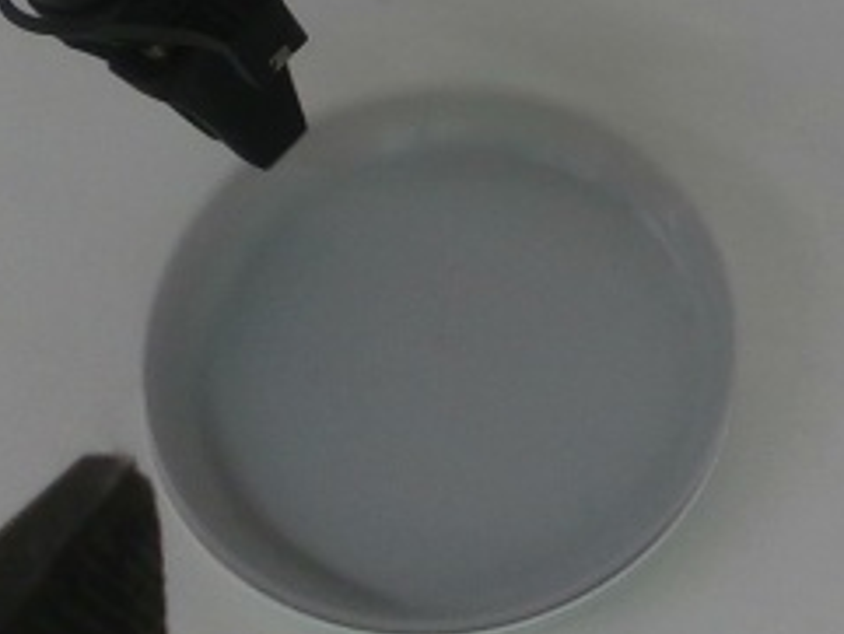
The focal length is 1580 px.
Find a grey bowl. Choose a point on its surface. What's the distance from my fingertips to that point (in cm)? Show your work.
Where the fingertips would meet: pixel (554, 559), depth ~ 11.9 cm
Grey bowl: pixel (450, 352), depth ~ 51.7 cm
Forward = object depth - fingertip depth = 51.7 - 11.9 = 39.8 cm
Right of the fingertips ~ -1.2 cm
Down from the fingertips ~ 3.9 cm
Distance = sqrt(forward**2 + right**2 + down**2) = sqrt(39.8**2 + (-1.2)**2 + 3.9**2) = 40.0 cm
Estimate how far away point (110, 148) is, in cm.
58.3
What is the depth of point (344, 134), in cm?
56.5
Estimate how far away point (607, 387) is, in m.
0.505
